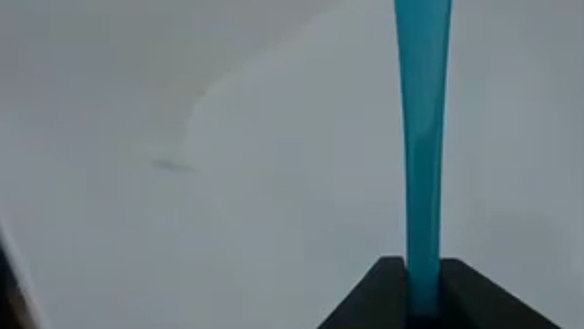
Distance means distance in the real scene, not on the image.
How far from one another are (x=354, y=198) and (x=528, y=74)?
6.2cm

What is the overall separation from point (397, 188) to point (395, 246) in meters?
0.017

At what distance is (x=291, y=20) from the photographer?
19.9cm

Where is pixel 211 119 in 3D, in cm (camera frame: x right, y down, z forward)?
(-2.5, -1.4, 20.4)

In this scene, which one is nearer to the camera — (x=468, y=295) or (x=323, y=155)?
(x=468, y=295)

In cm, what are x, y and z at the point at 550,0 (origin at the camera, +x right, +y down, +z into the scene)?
(7.5, -4.8, 17.6)

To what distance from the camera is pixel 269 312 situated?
0.189 m

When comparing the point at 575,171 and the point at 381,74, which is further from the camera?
the point at 381,74

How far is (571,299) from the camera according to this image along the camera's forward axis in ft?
0.533

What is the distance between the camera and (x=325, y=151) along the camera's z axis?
191 millimetres

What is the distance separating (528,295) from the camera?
166mm

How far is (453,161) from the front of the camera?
0.585ft

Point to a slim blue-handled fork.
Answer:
(422, 119)

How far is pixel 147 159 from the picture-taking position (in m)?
0.204

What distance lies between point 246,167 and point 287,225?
23 mm

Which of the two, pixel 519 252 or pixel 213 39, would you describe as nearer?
pixel 519 252

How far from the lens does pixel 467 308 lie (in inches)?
3.16

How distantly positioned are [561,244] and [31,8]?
145 mm
